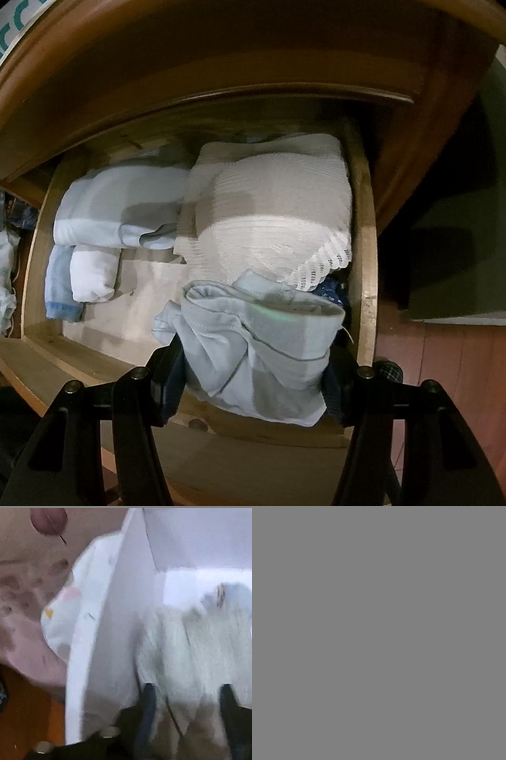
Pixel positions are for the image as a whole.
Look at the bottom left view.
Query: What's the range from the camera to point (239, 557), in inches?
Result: 9.1 inches
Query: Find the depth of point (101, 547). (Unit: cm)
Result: 32.5 centimeters
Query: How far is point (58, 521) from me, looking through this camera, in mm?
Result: 337 millimeters
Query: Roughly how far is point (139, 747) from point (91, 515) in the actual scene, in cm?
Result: 35.5 centimeters
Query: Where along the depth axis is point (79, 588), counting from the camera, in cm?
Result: 37.4 centimeters
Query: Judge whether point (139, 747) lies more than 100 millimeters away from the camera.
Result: no
